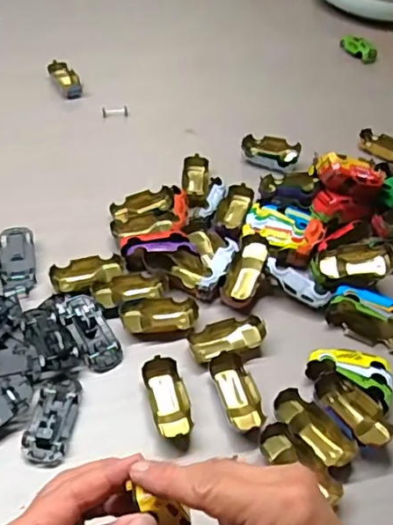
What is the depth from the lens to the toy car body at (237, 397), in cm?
41.4
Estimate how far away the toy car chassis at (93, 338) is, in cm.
44.4
